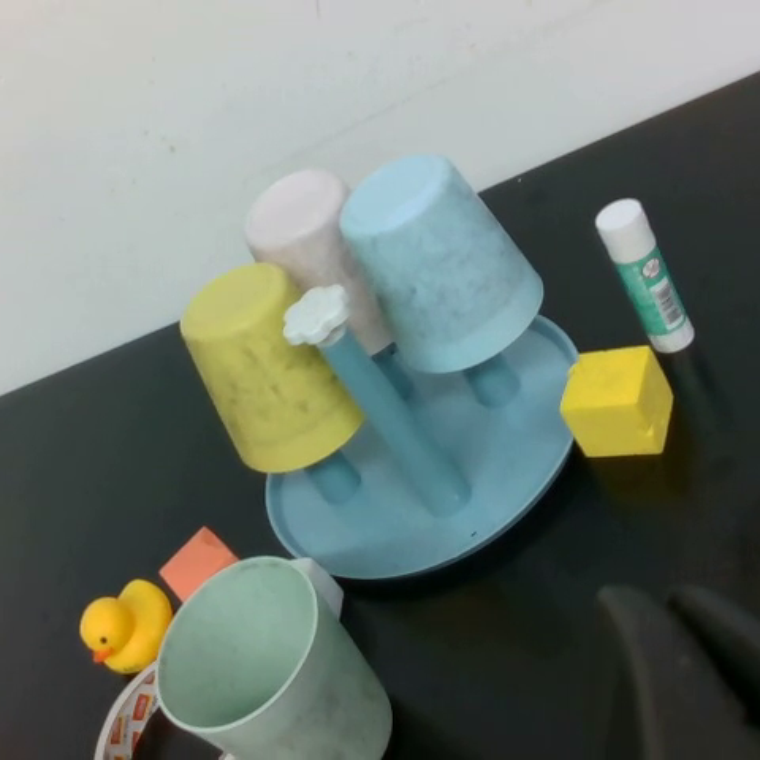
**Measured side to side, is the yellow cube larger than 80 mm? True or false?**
False.

